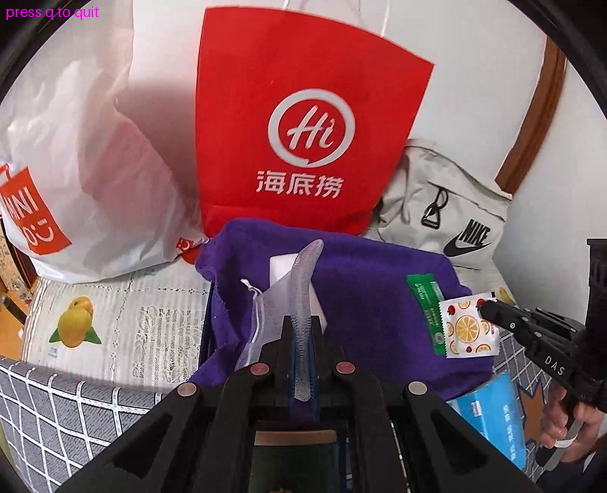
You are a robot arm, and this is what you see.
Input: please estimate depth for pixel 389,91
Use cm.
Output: 17.3
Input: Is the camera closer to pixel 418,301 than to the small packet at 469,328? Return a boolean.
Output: false
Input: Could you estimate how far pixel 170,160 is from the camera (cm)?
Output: 27.9
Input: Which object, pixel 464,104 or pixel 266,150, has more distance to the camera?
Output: pixel 464,104
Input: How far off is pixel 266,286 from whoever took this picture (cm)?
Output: 25.6
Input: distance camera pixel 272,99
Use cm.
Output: 17.0
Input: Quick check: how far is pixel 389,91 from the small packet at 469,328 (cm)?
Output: 24.8
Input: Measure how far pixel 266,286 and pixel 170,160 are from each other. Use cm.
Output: 23.4
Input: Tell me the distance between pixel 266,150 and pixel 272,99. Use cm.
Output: 5.4
